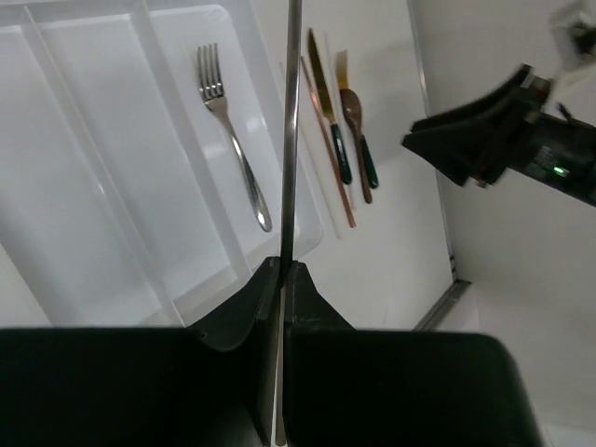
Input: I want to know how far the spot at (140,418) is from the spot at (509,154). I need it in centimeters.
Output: The distance is about 37.1 cm.
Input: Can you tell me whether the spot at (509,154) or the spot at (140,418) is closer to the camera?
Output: The spot at (140,418) is closer.
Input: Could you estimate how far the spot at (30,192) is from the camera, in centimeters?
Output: 26.2 cm, roughly.
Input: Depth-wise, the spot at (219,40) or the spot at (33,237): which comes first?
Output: The spot at (33,237) is the nearer one.
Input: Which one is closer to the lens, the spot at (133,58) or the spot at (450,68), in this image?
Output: The spot at (133,58) is closer.
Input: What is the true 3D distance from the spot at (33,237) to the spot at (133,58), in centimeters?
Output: They're about 16.3 cm apart.
